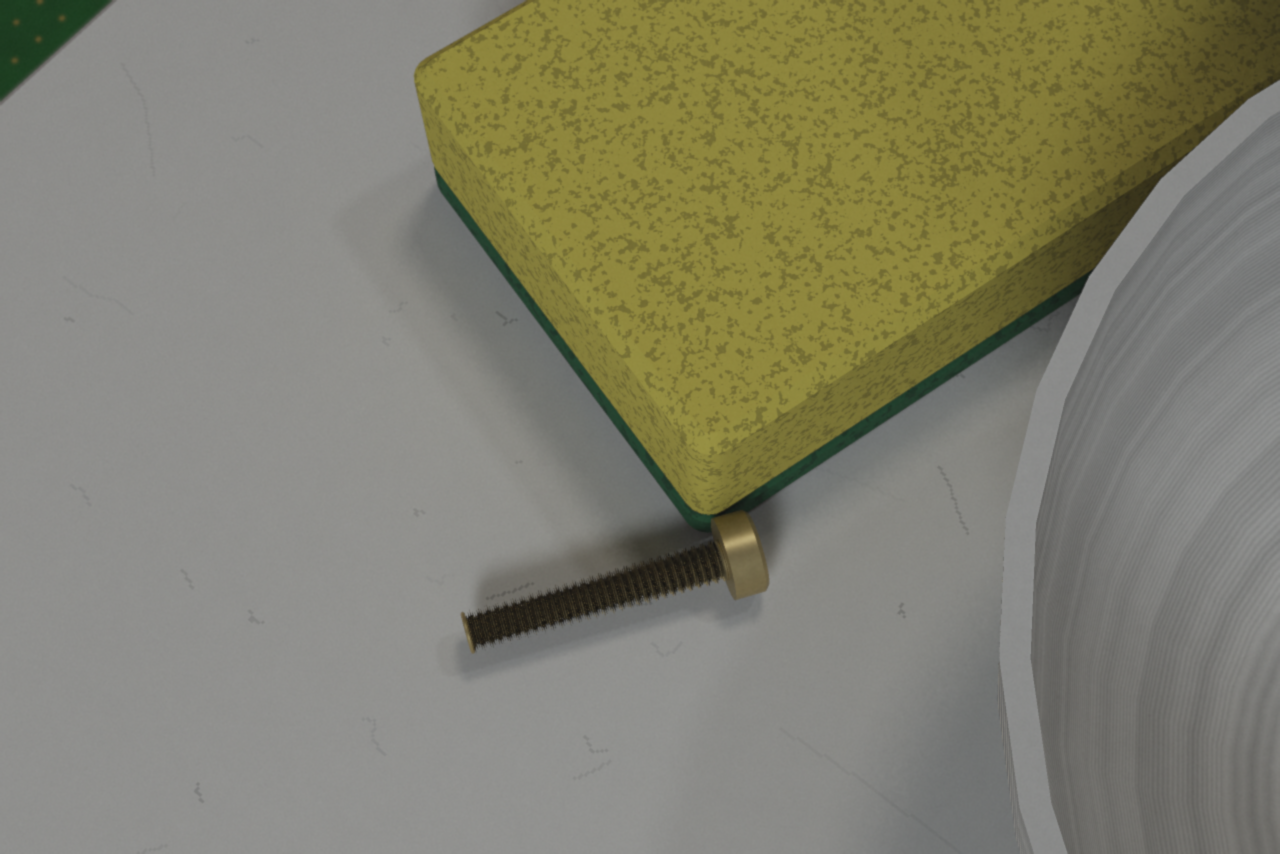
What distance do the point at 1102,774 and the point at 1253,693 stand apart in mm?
35

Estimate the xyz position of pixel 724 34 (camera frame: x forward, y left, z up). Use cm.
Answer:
(26.5, -1.1, 5.3)

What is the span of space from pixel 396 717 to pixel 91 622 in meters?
0.044

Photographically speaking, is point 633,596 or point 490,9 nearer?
point 633,596

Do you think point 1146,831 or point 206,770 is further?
point 206,770

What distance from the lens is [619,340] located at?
248 mm

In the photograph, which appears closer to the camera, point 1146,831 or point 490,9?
point 1146,831

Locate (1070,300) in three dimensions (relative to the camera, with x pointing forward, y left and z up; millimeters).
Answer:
(282, -62, 18)

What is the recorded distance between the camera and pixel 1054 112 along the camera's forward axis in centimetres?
25.9

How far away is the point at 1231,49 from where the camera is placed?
0.862ft

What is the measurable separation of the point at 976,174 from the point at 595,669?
8.3 centimetres

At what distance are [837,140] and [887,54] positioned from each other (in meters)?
0.015

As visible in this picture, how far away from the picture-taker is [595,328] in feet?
0.827

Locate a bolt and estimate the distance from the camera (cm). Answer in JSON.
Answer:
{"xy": [661, 576], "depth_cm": 25.9}

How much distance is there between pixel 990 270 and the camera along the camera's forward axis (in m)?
0.251

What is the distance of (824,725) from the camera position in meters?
0.258

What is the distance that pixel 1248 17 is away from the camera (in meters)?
0.265

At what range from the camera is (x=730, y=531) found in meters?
0.257
